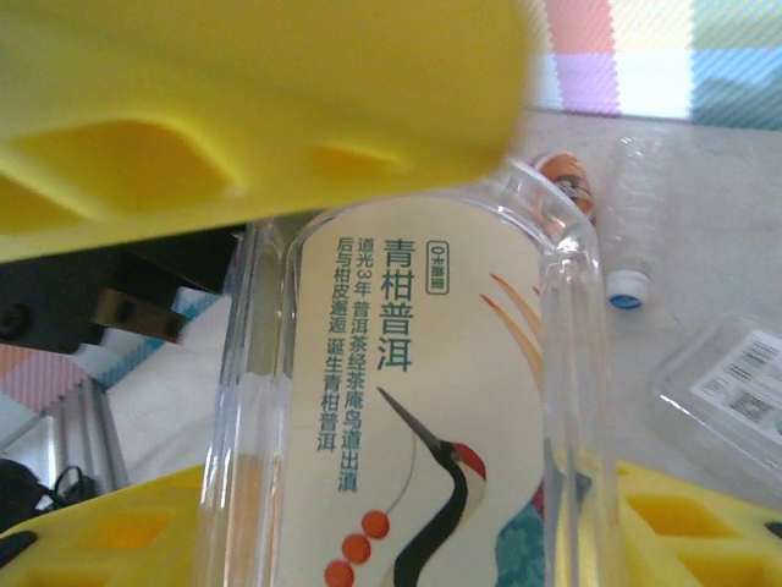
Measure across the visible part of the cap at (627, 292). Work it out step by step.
Physical size ≈ 3.1 cm
Edge pixels: (627, 270), (627, 308)
Size in pixels = 308 - 270 = 38 px
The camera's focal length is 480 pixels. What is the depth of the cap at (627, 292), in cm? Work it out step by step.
Depth = focal length * physical size / size in pixels = 480 * 3.1 / 38 = 39.2 cm
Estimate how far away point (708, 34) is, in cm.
46.9
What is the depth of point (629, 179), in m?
0.415
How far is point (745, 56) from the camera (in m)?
0.456
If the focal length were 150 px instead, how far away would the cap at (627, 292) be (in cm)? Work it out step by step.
Depth = focal length * physical size / size in pixels = 150 * 3.1 / 38 = 12.2 cm
